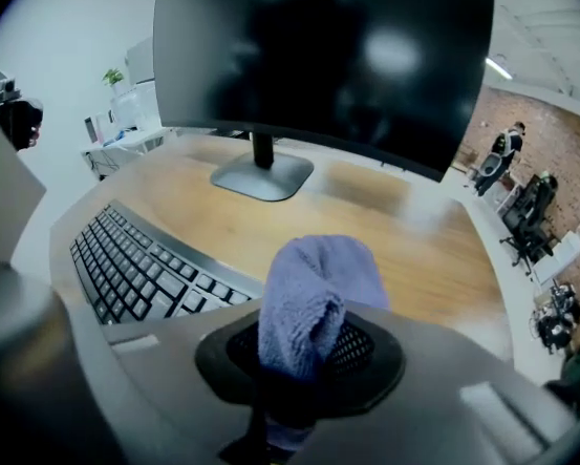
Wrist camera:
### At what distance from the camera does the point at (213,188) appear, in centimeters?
approximately 27.9cm

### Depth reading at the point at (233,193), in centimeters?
approximately 26.9cm

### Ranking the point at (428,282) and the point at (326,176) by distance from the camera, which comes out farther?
the point at (326,176)

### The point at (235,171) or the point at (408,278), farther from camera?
the point at (235,171)

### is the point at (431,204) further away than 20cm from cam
yes

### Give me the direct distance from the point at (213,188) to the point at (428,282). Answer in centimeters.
approximately 37.3cm

